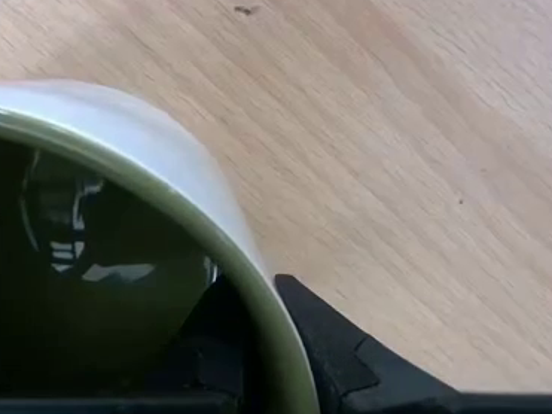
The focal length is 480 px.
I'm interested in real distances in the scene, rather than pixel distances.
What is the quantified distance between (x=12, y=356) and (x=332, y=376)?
109 millimetres

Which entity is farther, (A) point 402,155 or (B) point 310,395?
(A) point 402,155

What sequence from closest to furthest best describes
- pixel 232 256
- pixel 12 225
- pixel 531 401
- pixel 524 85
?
pixel 531 401
pixel 232 256
pixel 12 225
pixel 524 85

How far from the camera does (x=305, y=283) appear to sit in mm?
149

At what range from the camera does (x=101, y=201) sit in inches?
5.15

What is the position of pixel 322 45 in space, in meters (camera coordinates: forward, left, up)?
(0.140, -0.013, 0.046)

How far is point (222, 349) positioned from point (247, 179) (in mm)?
80

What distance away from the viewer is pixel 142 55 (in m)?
0.14

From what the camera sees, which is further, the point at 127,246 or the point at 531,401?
the point at 127,246

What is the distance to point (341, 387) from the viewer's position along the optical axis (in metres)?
0.06

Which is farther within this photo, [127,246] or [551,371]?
[551,371]

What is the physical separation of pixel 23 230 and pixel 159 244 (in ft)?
0.13

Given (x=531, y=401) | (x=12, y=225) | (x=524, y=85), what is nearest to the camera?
(x=531, y=401)

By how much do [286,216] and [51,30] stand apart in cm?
8.7

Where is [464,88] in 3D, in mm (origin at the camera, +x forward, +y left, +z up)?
(147, -54, 34)

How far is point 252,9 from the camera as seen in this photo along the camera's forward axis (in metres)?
0.14

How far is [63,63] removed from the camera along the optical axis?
0.435 ft

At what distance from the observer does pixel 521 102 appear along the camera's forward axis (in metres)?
0.15

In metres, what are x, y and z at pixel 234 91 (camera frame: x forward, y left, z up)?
(0.139, 0.012, 0.033)

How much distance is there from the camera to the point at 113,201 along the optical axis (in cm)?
13.1

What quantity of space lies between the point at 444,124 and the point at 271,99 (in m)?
0.05

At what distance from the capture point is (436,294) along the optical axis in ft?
0.51

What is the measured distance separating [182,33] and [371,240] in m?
0.08
